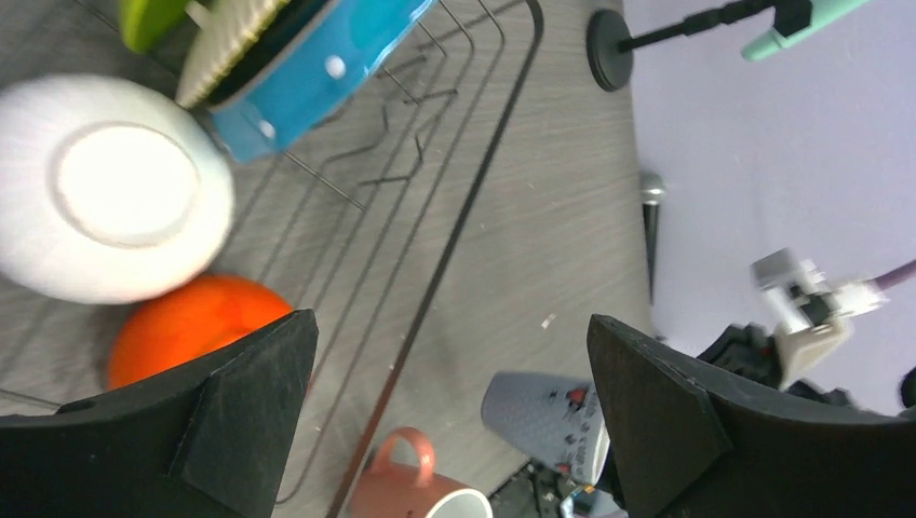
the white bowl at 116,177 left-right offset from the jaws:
Left: 5.7 inches
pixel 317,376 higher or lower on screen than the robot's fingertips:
Lower
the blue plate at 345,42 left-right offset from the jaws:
Left: 1.6 inches
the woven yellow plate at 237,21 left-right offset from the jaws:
Left: 3.3 inches
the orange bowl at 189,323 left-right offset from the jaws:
Left: 5.5 inches
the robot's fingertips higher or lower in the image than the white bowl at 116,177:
Lower
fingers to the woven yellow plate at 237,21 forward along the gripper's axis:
4.3 inches
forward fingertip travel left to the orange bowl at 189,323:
2.0 inches
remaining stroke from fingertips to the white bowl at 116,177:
2.9 inches
